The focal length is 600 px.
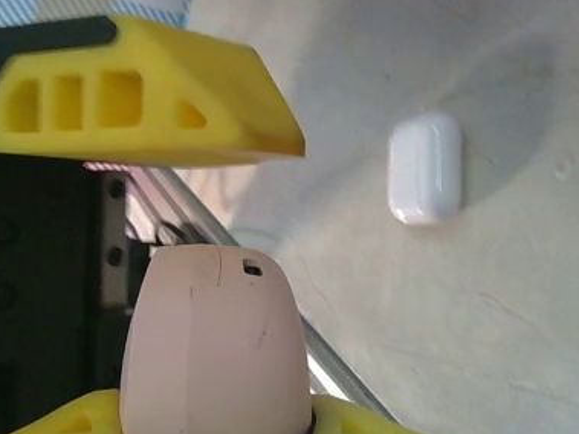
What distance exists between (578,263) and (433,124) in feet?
0.324

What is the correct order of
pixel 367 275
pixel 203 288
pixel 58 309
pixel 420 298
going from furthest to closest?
pixel 367 275 → pixel 420 298 → pixel 58 309 → pixel 203 288

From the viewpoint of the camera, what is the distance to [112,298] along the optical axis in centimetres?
16.5

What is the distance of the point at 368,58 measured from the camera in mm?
410

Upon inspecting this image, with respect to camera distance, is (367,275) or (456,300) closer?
(456,300)

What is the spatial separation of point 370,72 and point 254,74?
1.020 ft

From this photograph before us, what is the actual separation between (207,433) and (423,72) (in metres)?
0.324

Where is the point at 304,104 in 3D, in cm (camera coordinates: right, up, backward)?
(1.1, 8.7, -46.7)

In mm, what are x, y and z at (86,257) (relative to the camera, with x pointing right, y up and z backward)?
(-57, -11, -162)

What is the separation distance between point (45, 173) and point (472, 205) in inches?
9.29

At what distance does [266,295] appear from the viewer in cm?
8.9

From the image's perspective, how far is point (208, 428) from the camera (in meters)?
0.076

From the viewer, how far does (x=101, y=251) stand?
0.537 feet

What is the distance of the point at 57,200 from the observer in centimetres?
15.6

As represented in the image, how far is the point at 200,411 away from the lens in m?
0.076

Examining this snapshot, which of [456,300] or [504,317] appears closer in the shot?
[504,317]

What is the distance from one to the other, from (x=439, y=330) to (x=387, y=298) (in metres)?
0.042

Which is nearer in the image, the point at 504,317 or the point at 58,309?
the point at 58,309

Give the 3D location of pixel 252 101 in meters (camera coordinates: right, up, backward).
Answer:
(-0.006, 0.020, -0.102)

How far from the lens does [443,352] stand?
333 millimetres

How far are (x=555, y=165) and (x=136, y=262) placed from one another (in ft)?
0.674

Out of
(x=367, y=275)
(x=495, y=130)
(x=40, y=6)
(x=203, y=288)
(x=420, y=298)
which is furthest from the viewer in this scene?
(x=40, y=6)

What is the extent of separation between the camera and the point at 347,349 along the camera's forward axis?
15.63 inches
